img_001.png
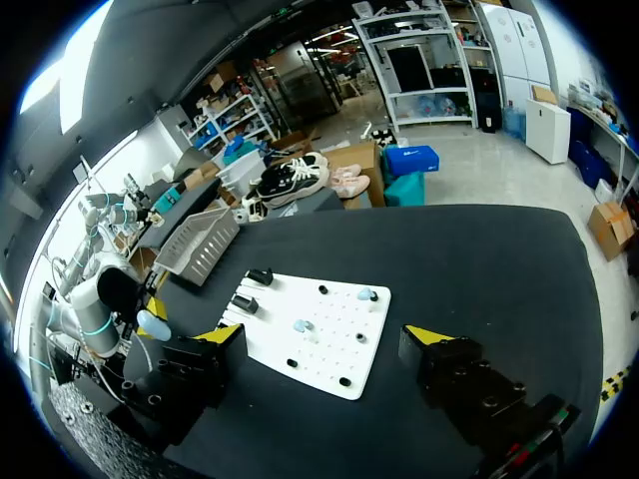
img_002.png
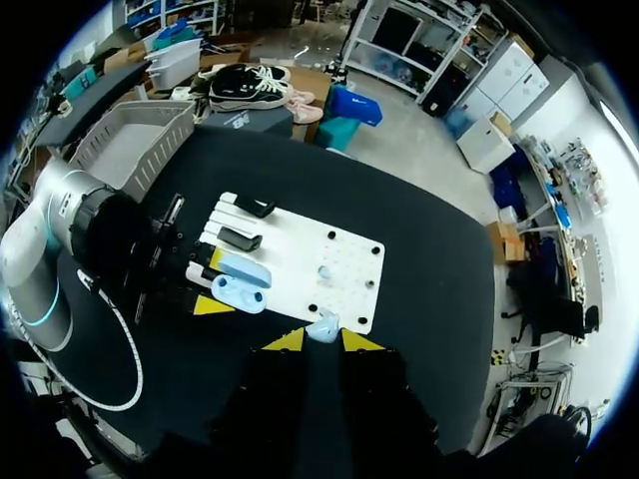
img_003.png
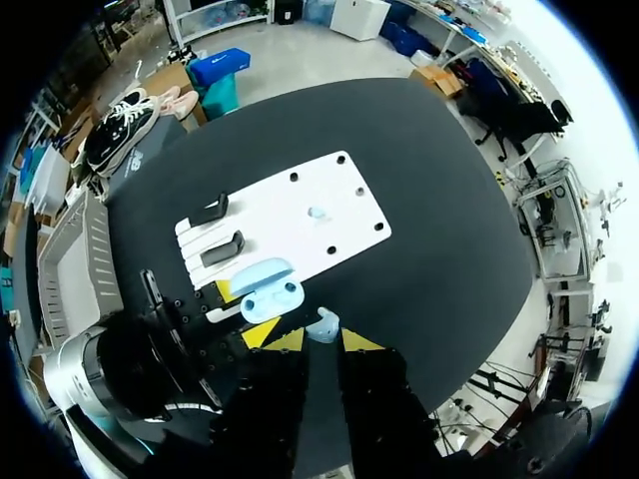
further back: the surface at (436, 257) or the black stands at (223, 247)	surface at (436, 257)
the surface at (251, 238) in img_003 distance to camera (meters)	0.3
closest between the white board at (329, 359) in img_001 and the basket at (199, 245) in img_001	white board
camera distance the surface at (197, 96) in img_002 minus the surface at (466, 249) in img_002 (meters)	0.1
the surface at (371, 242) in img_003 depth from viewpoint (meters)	0.3
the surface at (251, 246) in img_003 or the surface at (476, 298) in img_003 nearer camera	surface at (251, 246) in img_003
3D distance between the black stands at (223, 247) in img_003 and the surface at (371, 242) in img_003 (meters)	0.2
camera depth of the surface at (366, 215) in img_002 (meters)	0.4
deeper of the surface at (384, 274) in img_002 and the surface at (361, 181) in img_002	surface at (361, 181) in img_002
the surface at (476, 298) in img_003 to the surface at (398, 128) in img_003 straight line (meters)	0.4
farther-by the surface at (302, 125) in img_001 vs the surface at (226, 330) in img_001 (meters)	3.8
